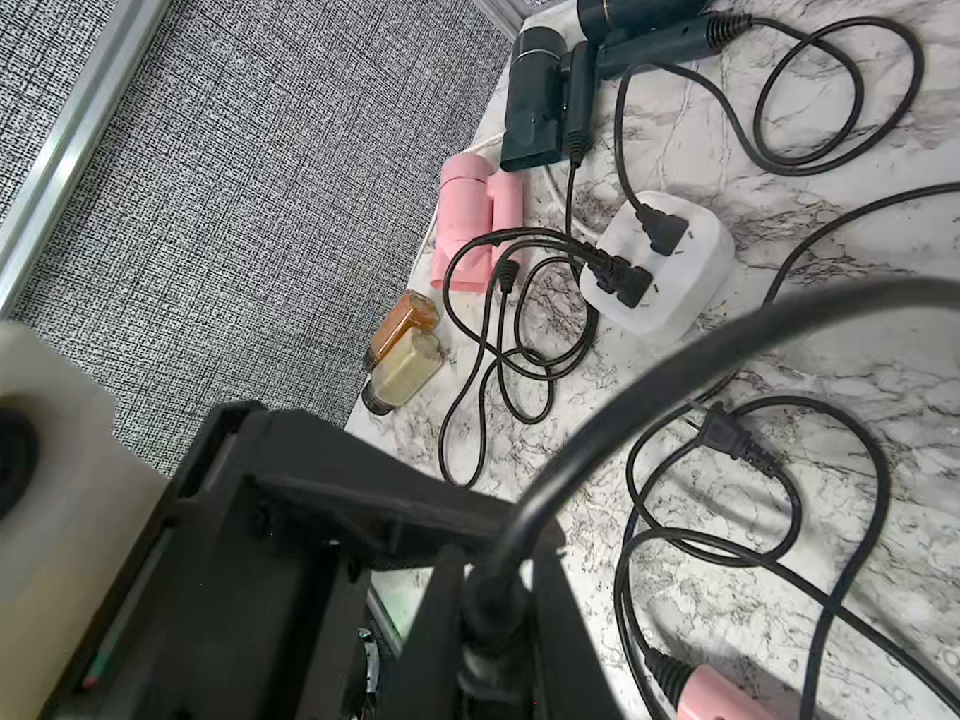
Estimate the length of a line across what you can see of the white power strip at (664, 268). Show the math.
Physical span ≈ 10.1 cm
Endpoints: (606, 229), (710, 298)
Apparent span = √((710 − 606)² + (298 − 229)²) = 125 px
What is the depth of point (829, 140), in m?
0.32
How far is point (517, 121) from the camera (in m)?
0.53
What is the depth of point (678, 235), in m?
0.34
